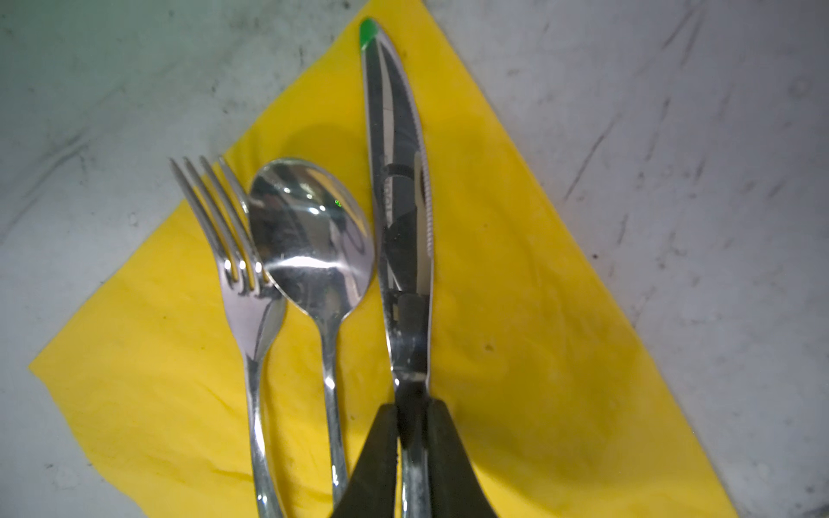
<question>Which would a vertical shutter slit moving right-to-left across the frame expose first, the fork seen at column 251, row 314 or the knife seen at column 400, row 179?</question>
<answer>the knife</answer>
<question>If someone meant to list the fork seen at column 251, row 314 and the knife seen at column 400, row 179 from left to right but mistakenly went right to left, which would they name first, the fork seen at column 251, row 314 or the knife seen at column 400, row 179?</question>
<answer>the knife</answer>
